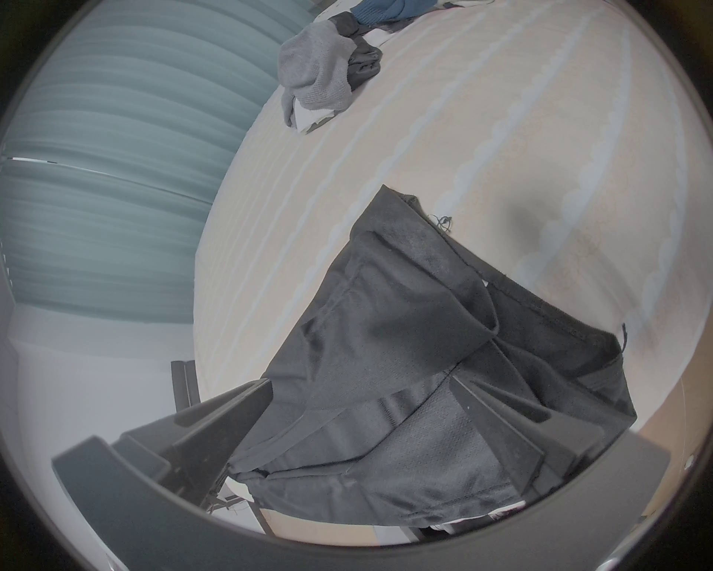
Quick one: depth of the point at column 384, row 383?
About 0.131 metres.
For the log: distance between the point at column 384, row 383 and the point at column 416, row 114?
Somewhere around 0.253 metres.
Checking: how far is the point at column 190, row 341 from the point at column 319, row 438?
Roughly 2.602 metres in a straight line.
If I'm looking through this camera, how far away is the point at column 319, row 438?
The point at column 319, row 438 sits about 0.167 metres away.
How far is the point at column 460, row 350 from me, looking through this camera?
The depth is 0.103 metres.
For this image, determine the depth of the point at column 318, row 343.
Somewhere near 0.182 metres.
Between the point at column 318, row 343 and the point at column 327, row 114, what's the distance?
My estimate is 0.328 metres.
